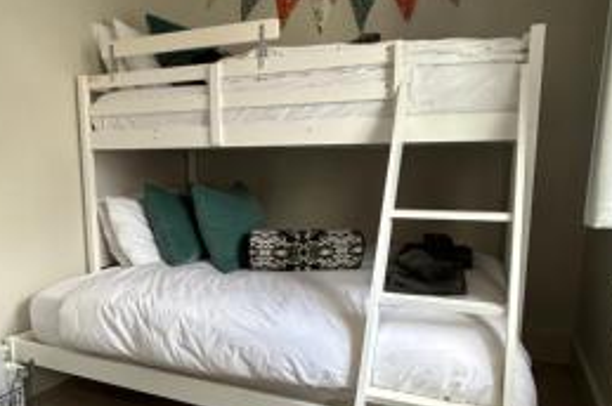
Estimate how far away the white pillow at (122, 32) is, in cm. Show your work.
Edge pixels: (98, 60), (157, 60)
Actual size ≈ 30.2 cm
Size in pixels = 157 − 98 = 59 px
Focal length ≈ 480 px
Depth = focal length × actual size / size in pixels = 480 × 30.2 / 59 = 245.7 cm
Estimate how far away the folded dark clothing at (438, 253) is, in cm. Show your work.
Edge pixels: (405, 244), (472, 266)
Actual size ≈ 32.7 cm
Size in pixels = √((472 − 405)² + (266 − 244)²) = 71 px
Depth = focal length × actual size / size in pixels = 480 × 32.7 / 71 = 221.1 cm
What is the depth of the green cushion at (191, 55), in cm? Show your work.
Edge pixels: (146, 13), (217, 61)
Actual size ≈ 44.0 cm
Size in pixels = √((217 − 146)² + (61 − 13)²) = 86 px
Depth = focal length × actual size / size in pixels = 480 × 44.0 / 86 = 245.6 cm
